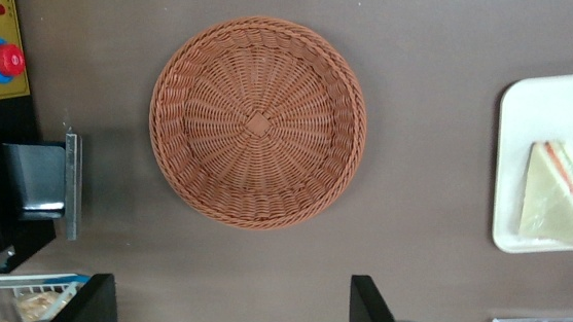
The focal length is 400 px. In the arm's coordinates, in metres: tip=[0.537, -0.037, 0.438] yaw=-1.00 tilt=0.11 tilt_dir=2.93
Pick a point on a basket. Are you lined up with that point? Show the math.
Basket: at (258, 121)
Spot straight below the gripper: (278, 118)
Offset right in the picture ≈ -0.028 m
Offset up in the picture ≈ -0.005 m
Picture right, in the arm's axes = (cos(yaw), sin(yaw)) = (cos(-1.00), sin(-1.00)) = (0.540, -0.841)
Picture up, in the arm's axes = (-sin(yaw), cos(yaw)) = (0.841, 0.540)
Move = offset right · picture right + offset up · picture up = -0.028 · (0.540, -0.841) + (-0.005) · (0.841, 0.540) = (-0.019, 0.021) m
Target = tip + move = (0.537, -0.037) + (-0.019, 0.021) = (0.518, -0.016) m
Distance to move = √((-0.019)² + 0.021²) = 0.028 m
Lined up (within 0.02 m)? 0.028 ≥ 0.02, so no
